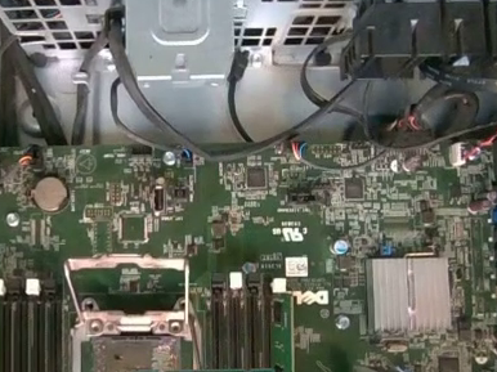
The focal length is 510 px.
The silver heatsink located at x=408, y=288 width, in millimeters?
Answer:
About 46 millimeters, judging by the image.
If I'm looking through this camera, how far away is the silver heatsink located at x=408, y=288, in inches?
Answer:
I'd estimate 11.4 inches.
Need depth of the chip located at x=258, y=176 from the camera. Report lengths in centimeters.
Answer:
Looks like 30.6 centimeters.
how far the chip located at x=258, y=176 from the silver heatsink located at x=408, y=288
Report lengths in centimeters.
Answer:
Around 10.7 centimeters.
